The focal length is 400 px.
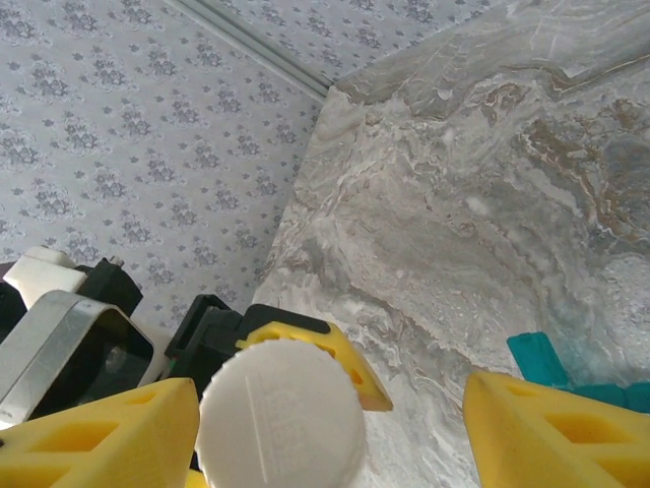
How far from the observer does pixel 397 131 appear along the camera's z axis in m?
0.553

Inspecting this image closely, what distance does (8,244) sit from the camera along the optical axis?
0.595 meters

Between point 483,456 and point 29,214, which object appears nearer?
point 483,456

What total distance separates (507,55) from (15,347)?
0.494 meters

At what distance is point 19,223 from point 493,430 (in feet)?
2.388

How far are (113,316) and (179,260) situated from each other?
0.638 meters

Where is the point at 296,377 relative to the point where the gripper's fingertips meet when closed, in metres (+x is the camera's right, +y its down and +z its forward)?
(-0.009, -0.001, 0.008)

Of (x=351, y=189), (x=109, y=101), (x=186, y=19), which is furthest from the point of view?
(x=186, y=19)

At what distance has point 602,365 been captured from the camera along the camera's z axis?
26.7 cm

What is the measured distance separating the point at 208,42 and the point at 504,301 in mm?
678

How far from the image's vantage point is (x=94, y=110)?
0.641 meters

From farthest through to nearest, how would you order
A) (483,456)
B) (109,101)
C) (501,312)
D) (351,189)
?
(109,101) → (351,189) → (501,312) → (483,456)

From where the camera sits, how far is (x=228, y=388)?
10.0 centimetres

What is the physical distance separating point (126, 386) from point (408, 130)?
0.477 metres

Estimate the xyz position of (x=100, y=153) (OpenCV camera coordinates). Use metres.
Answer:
(-0.374, -0.151, 0.649)

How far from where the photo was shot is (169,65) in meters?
0.693

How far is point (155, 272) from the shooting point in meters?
0.711

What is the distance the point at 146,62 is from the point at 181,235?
0.993 feet

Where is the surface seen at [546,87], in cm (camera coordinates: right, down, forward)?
(21.2, -15.1, 37.8)

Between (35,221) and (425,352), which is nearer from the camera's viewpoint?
(425,352)

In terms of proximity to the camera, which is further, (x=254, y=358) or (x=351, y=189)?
(x=351, y=189)

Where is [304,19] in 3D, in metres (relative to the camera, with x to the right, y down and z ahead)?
(-0.037, -0.378, 0.662)

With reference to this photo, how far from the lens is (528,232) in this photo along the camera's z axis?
344 mm

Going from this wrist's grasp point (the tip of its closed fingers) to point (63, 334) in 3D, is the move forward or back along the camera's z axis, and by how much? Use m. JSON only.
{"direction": "forward", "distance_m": 0.021}

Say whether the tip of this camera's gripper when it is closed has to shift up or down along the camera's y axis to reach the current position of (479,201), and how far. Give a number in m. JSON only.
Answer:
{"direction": "up", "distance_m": 0.078}

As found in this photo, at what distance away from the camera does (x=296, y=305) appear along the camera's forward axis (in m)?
0.614

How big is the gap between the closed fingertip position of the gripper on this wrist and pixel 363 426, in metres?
0.014
